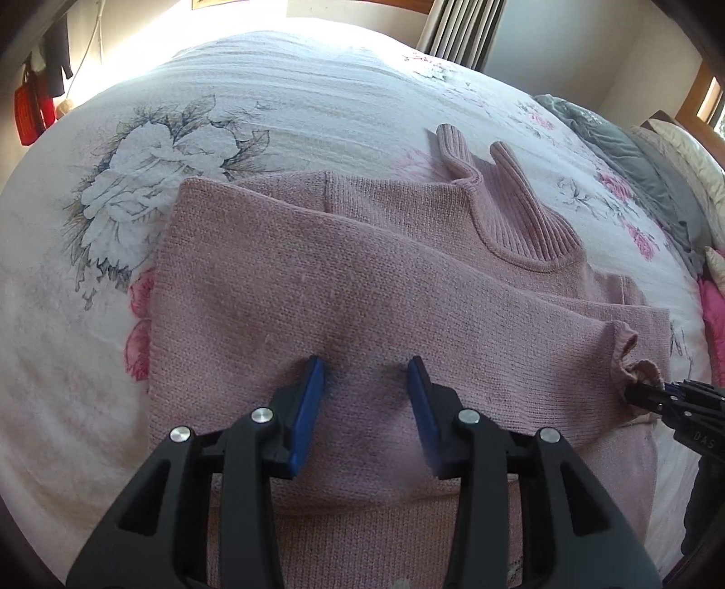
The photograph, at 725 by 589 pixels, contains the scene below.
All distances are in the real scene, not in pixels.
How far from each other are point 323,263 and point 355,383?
0.055m

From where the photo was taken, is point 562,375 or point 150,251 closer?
point 150,251

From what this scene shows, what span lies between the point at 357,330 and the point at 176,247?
0.310 feet

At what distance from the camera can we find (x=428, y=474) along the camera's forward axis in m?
0.107

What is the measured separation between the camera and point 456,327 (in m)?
0.137

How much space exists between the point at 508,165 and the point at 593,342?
188 mm

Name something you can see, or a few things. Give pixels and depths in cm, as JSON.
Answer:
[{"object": "floral bedspread", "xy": [272, 90], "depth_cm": 21.6}]

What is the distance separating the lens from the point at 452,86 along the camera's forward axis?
510 millimetres

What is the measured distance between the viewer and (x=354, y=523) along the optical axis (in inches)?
3.56

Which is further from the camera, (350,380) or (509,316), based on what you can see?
(509,316)

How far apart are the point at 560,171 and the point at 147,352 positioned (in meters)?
0.510

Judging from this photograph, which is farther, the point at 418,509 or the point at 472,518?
the point at 418,509

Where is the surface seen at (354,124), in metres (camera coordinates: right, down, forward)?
(-0.009, -0.152, 0.210)

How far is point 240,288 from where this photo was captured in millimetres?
114

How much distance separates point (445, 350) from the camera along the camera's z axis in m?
0.131

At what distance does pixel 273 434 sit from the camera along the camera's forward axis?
71 mm

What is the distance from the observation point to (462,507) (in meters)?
0.051

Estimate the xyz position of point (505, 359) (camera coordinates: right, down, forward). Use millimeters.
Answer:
(80, 35, 142)
